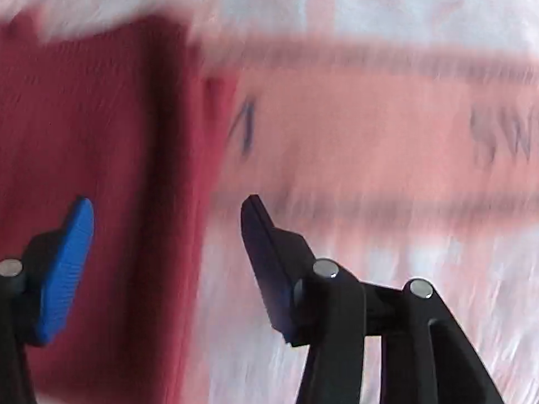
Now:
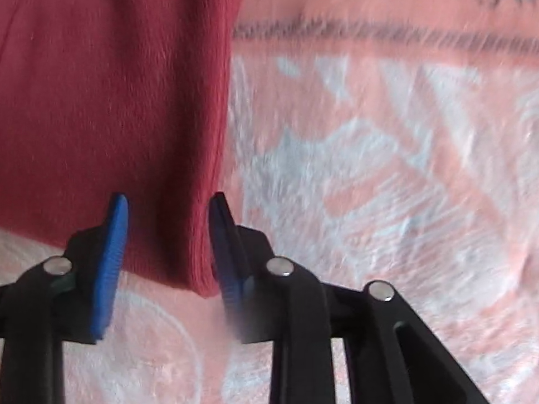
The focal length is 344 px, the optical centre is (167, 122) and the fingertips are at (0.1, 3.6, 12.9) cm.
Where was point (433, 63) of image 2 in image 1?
[419, 241]
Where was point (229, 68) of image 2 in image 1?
[201, 251]
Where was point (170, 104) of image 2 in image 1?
[132, 262]
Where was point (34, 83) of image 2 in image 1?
out of view
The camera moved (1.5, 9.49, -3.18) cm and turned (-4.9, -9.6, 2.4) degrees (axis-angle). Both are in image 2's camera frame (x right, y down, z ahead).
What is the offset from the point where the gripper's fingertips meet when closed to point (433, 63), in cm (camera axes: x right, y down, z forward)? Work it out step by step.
Same point in image 1: (419, 241)
Lens distortion: too large to triangulate
Depth ≈ 17.4 cm
Right of the camera ≈ 17.6 cm
Down from the camera ≈ -3.9 cm
From the fingertips = (right, down, depth) - fingertips = (17.6, -3.9, 17.4) - (0.1, 3.6, 12.9) = (17.5, -7.5, 4.5) cm
Between the fingers? no
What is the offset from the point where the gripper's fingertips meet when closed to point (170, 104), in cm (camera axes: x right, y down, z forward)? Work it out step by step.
Same point in image 1: (132, 262)
Lens distortion: too large to triangulate
Depth ≈ 22.0 cm
Right of the camera = (x - centre x) × depth / focal length = (170 - 167) × 22.0 / 344 = 0.2 cm
Down from the camera = (y - centre y) × depth / focal length = (104 - 122) × 22.0 / 344 = -1.2 cm
From the fingertips = (right, down, depth) - fingertips = (0.2, -1.2, 22.0) - (0.1, 3.6, 12.9) = (0.1, -4.8, 9.1) cm
Between the fingers? no
